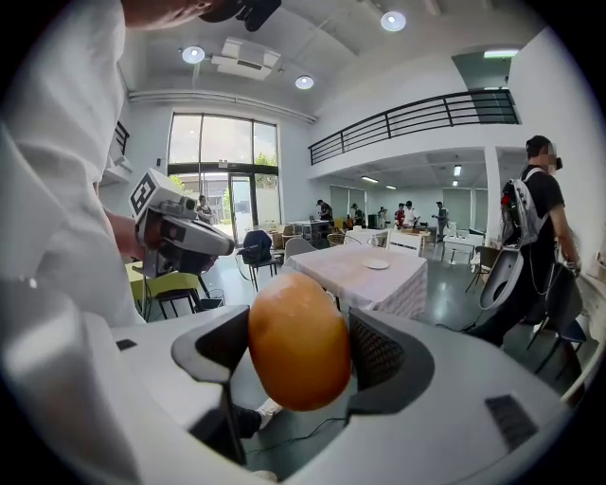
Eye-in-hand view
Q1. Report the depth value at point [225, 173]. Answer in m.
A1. ~3.884 metres

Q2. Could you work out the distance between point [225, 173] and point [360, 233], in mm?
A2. ~4154 millimetres

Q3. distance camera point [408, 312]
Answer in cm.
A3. ~65.5 centimetres

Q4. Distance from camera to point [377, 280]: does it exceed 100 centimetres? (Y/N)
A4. N

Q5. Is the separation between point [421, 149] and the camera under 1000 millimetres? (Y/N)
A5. N

